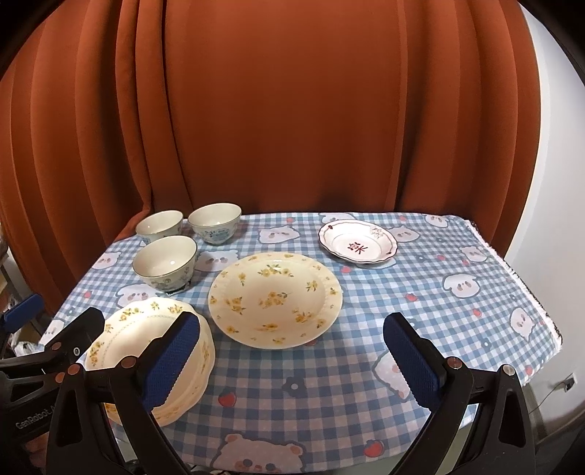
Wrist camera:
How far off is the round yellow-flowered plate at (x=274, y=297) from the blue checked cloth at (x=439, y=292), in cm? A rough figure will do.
32
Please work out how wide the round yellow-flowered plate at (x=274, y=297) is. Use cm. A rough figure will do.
20
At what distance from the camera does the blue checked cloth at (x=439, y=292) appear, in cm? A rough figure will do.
36
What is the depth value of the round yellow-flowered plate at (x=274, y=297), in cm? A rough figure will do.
36
